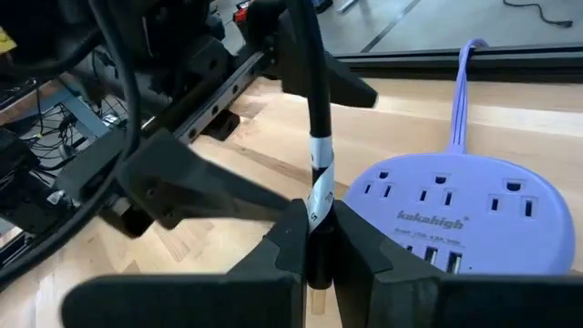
1. Looking at the gripper, is the USB port at (454, 262) off to its left or its right?
Options: right | left
right
2. Looking at the gripper, is the purple power hub at (468, 209) off to its left or its right?
Options: right | left
right
3. Robot self-check: advance 6.9 cm in gripper direction; still short of the purple power hub at (468, 209)?
Options: No | Yes
No
